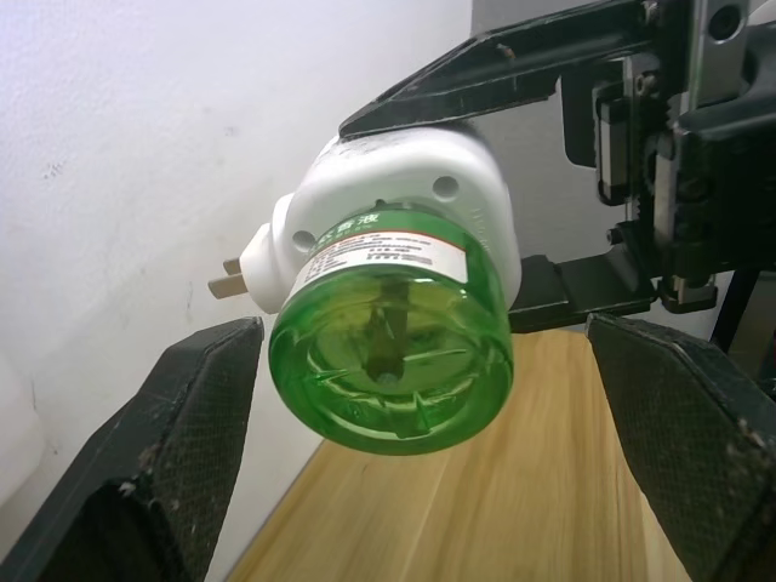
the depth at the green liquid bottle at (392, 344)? 87 mm
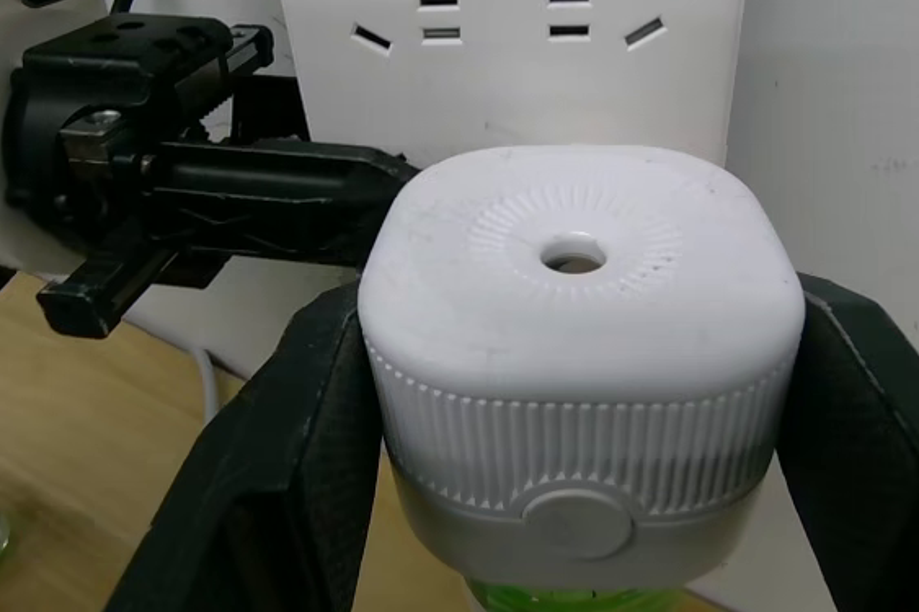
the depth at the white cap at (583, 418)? 69 mm
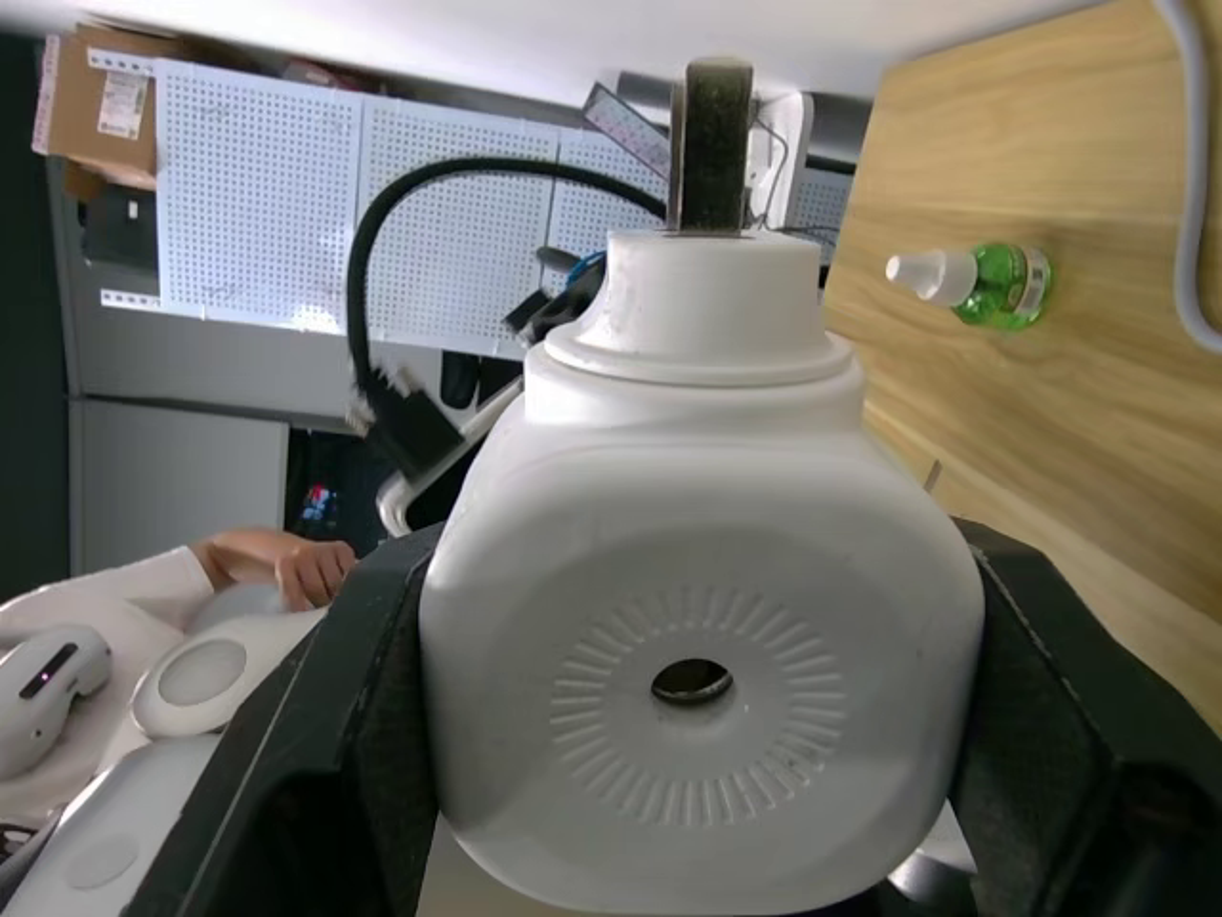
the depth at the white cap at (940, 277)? 393 mm
